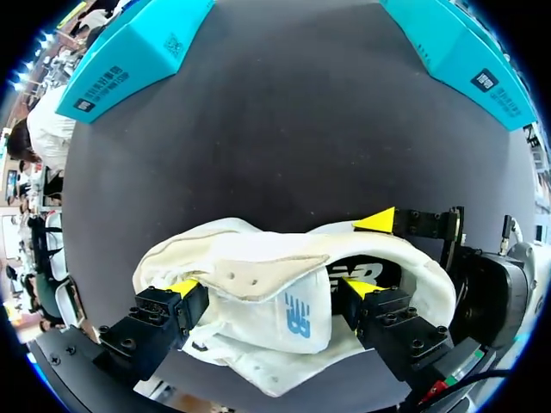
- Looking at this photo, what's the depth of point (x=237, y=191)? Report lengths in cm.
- I'd say 18.8 centimetres.
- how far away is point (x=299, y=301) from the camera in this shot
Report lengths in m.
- The camera is 0.089 metres from point (x=299, y=301).
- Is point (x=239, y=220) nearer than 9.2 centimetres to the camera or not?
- no
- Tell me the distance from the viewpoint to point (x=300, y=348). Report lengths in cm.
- I'd estimate 8.8 centimetres.
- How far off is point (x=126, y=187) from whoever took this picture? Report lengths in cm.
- 21.6 centimetres, roughly.
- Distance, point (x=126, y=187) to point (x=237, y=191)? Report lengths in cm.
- Best guess: 19.6 centimetres.
